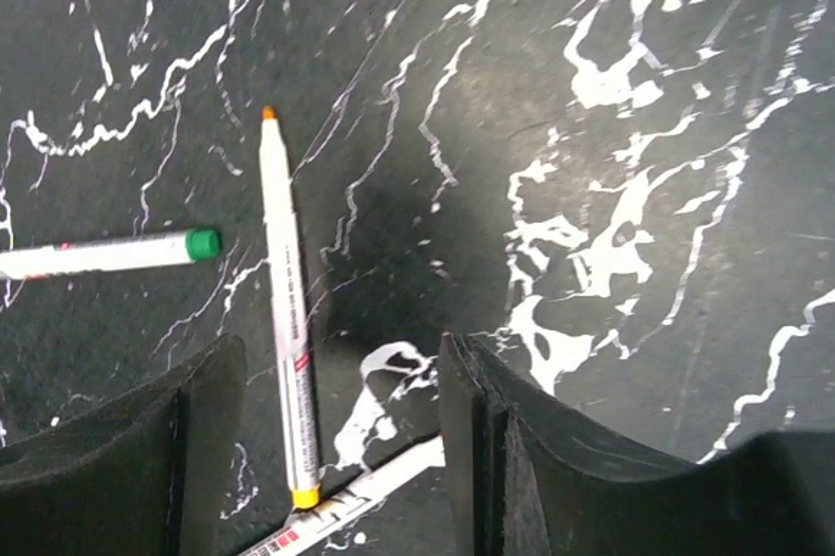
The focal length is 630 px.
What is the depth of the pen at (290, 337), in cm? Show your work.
True size ≈ 13.2 cm
Endpoints: (269, 106), (306, 507)
Size in the image = √((306 - 269)² + (507 - 106)²) = 403 px
Depth = focal length · true size / size in the image = 630 · 13.2 / 403 = 20.6 cm
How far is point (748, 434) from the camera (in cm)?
19.5
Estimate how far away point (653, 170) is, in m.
0.18
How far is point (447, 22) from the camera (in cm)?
18.5
